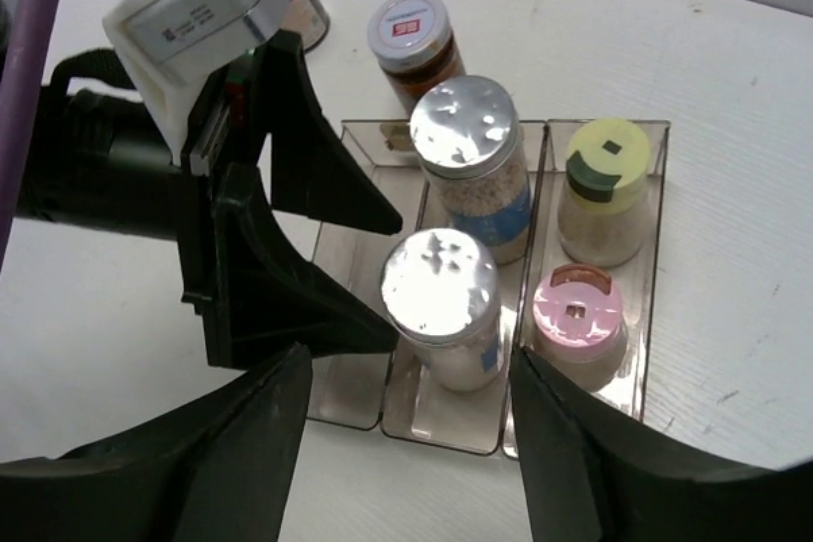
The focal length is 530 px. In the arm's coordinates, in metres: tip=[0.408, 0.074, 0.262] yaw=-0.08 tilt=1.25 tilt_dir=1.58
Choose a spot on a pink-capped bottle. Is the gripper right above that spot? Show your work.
Pink-capped bottle: at (577, 307)
Spot straight below the gripper: (513, 437)
Offset right in the image ≈ 0.050 m
Offset up in the image ≈ 0.055 m
Image right, in the arm's axes = (cos(yaw), sin(yaw)) = (cos(-0.08), sin(-0.08)) = (0.997, -0.080)
Image up, in the arm's axes = (-sin(yaw), cos(yaw)) = (0.080, 0.997)
Move = offset right × image right + offset up × image up = 0.050 × (0.997, -0.080) + 0.055 × (0.080, 0.997) = (0.054, 0.051) m
New position = tip + move = (0.408, 0.074) + (0.054, 0.051) = (0.462, 0.125) m
Length of the move = √(0.054² + 0.051²) = 0.074 m
Lined up (within 0.02 m)? 0.074 ≥ 0.02, so no
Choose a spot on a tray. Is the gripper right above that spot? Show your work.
Tray: at (365, 392)
Spot straight below the gripper: (513, 437)
Offset right in the image ≈ -0.114 m
Offset up in the image ≈ 0.036 m
Image right, in the arm's axes = (cos(yaw), sin(yaw)) = (cos(-0.08), sin(-0.08)) = (0.997, -0.080)
Image up, in the arm's axes = (-sin(yaw), cos(yaw)) = (0.080, 0.997)
Move = offset right × image right + offset up × image up = -0.114 × (0.997, -0.080) + 0.036 × (0.080, 0.997) = (-0.111, 0.045) m
New position = tip + move = (0.408, 0.074) + (-0.111, 0.045) = (0.297, 0.119) m
Length of the move = √((-0.111)² + 0.045²) = 0.120 m
Lined up (within 0.02 m)? 0.120 ≥ 0.02, so no
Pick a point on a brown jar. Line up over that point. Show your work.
Brown jar: at (409, 34)
Spot straight below the gripper: (513, 437)
Offset right in the image ≈ -0.049 m
Offset up in the image ≈ 0.274 m
Image right, in the arm's axes = (cos(yaw), sin(yaw)) = (cos(-0.08), sin(-0.08)) = (0.997, -0.080)
Image up, in the arm's axes = (-sin(yaw), cos(yaw)) = (0.080, 0.997)
Move = offset right × image right + offset up × image up = -0.049 × (0.997, -0.080) + 0.274 × (0.080, 0.997) = (-0.027, 0.277) m
New position = tip + move = (0.408, 0.074) + (-0.027, 0.277) = (0.381, 0.351) m
Length of the move = √((-0.027)² + 0.277²) = 0.278 m
Lined up already (within 0.02 m)? 0.278 ≥ 0.02, so no
